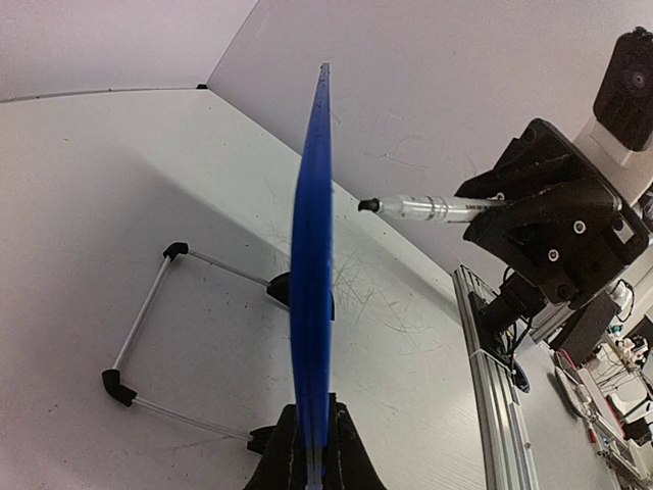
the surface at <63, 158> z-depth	287mm
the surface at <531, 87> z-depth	600mm
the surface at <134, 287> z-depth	244mm
